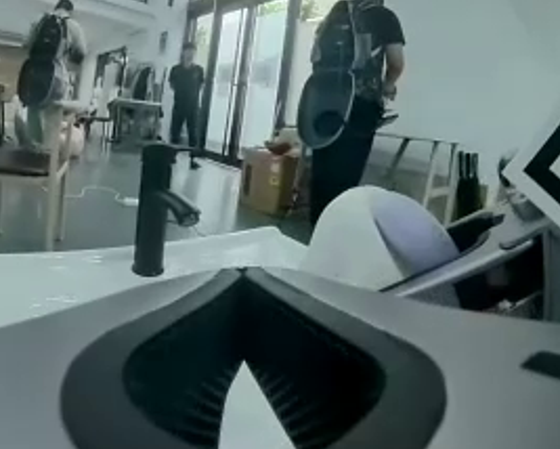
Q: Can you estimate how far the point @ <378, 229> is from the spot at <412, 76>?
A: About 2.57m.
Q: Guess how far the spot at <51, 202> is from the lens.
A: About 1.01m.
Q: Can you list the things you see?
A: I see a black faucet, a white basin, a rounded white object, a cardboard box, glass doors, some furniture and a few people.
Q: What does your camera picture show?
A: It shows a white basin with a black faucet in a bright room where several people are standing in the background.
Q: Is the spot at <141, 196> more than 0.19m from where the picture was taken? Reply YES or NO.
A: YES.
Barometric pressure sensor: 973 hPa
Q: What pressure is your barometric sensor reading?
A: My barometric pressure sensor reads 973 hPa.
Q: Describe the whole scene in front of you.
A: I'm looking over a white basin with a black faucet, with a rounded pale object next to it and part of my dark gripper in the foreground. Behind that is a bright room with a grey floor, white walls and tall glass doors. A few people are standing around, and a cardboard box sits on the floor.
Q: Would you say the faucet @ <152, 208> is behind the point @ <378, 229>, depth-wise, from the camera's view? Reply YES or NO.
A: YES.
